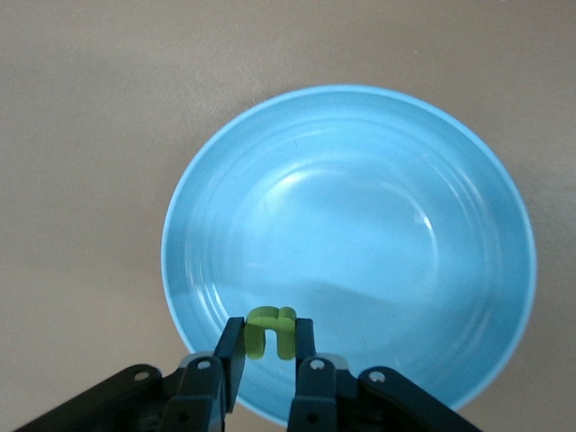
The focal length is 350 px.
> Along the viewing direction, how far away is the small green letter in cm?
15.0 cm
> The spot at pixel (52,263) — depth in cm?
24.5 cm
